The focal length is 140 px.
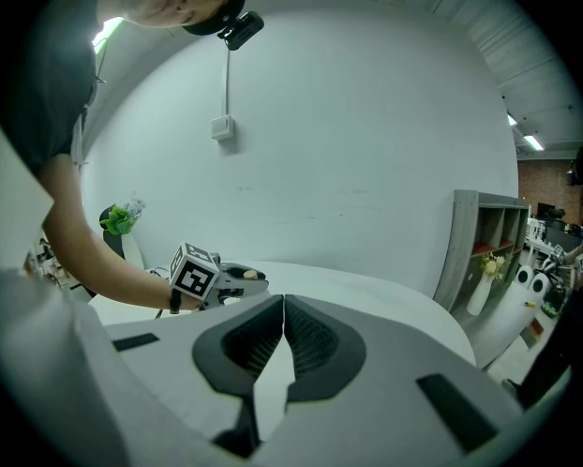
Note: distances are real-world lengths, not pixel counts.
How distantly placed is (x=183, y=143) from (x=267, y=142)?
0.447 m

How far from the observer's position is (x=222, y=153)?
1.670ft

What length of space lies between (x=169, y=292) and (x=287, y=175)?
49.0cm

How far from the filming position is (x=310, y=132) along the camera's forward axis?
45.1 centimetres

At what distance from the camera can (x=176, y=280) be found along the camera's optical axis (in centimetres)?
18.5

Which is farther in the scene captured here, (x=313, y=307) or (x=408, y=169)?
(x=408, y=169)

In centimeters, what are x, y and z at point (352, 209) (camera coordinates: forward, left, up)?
(50.3, -23.0, 8.9)

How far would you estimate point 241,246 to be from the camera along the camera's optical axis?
1.978 feet

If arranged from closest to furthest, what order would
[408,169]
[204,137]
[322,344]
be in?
1. [322,344]
2. [408,169]
3. [204,137]

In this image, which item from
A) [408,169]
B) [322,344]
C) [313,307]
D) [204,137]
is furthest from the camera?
[204,137]

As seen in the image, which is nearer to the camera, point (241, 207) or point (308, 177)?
point (308, 177)

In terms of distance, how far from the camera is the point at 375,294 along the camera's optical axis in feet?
1.146

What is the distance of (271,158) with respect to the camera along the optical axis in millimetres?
494

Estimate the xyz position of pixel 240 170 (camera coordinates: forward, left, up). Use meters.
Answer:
(0.519, 0.204, 0.253)

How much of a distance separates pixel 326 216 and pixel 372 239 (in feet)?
0.687

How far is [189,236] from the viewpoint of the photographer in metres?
0.635

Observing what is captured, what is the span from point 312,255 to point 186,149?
0.762 metres

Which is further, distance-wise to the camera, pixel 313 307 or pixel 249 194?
pixel 249 194

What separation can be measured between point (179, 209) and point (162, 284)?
568 millimetres

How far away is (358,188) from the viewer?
482 mm

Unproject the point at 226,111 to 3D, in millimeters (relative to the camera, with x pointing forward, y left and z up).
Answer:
(449, 273, 515)

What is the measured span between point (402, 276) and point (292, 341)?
0.683 meters

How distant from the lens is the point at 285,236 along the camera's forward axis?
22.24 inches
